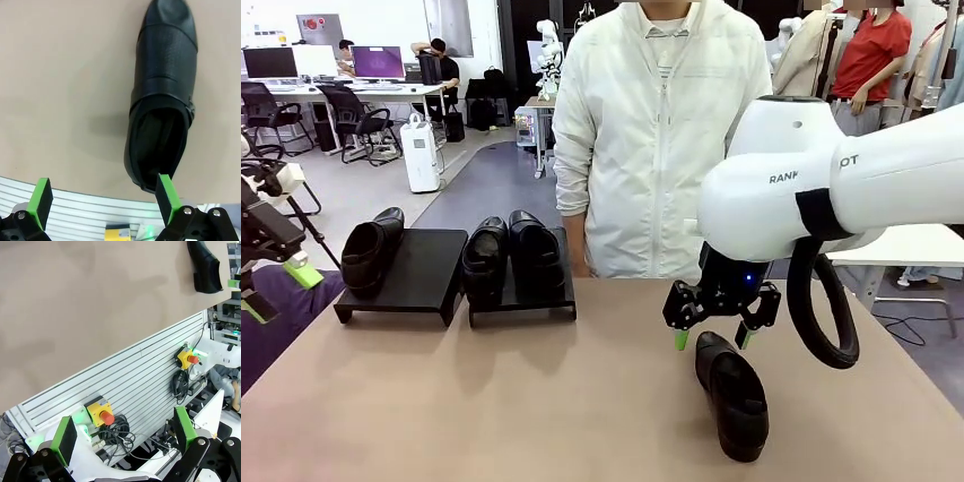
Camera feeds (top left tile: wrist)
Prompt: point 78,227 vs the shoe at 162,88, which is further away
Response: point 78,227

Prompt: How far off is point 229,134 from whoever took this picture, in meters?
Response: around 0.305 m

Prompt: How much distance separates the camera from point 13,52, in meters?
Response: around 0.266 m

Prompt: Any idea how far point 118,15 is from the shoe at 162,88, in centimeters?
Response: around 13.8 cm

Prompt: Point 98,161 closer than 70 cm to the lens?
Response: yes

